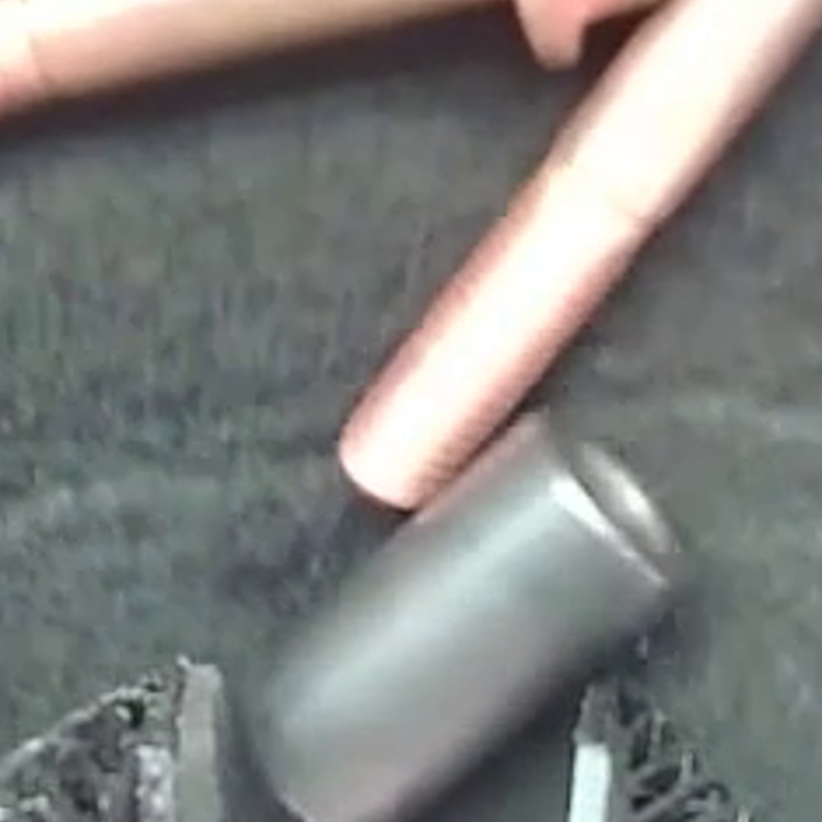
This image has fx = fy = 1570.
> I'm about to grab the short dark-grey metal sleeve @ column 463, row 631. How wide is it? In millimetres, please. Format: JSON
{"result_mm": 18}
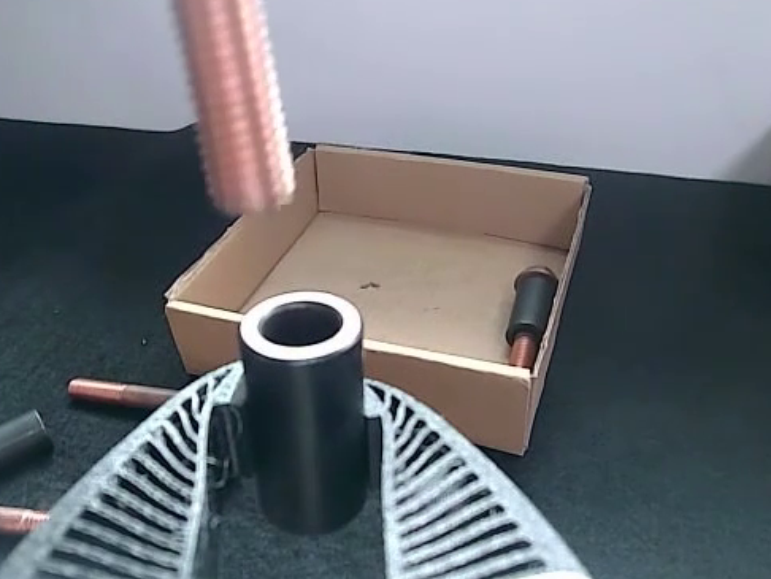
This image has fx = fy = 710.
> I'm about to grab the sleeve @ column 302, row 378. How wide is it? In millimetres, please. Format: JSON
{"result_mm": 20}
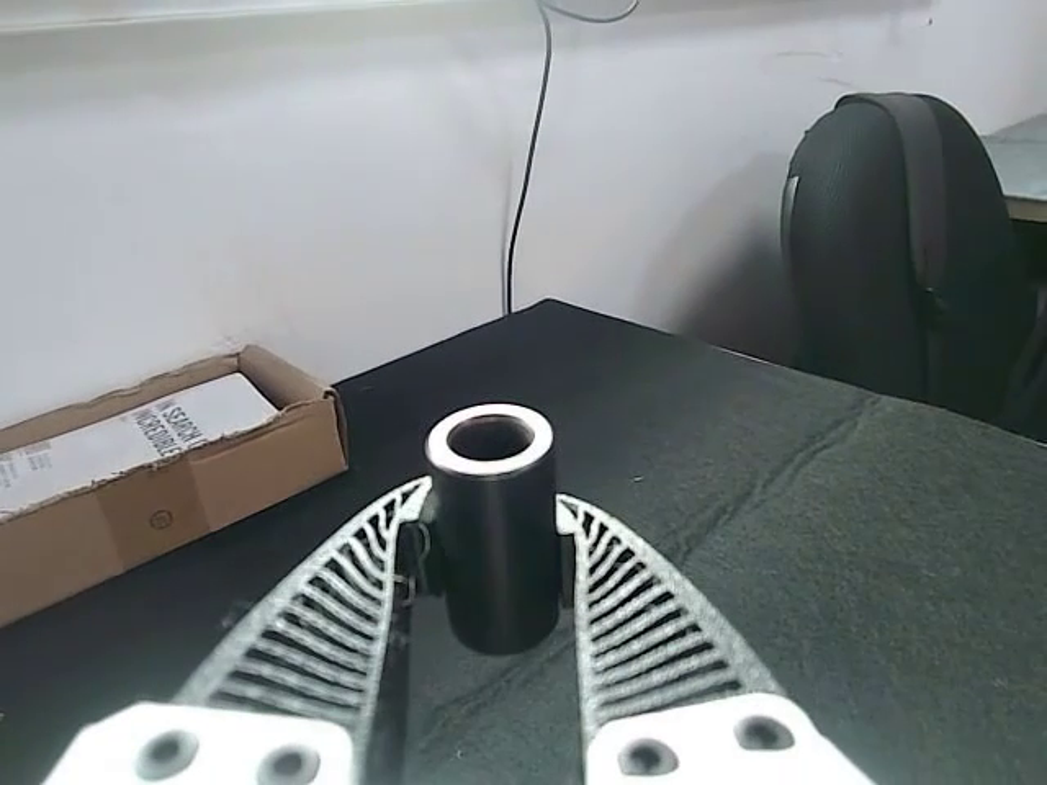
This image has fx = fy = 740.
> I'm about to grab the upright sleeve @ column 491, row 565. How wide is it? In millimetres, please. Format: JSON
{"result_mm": 22}
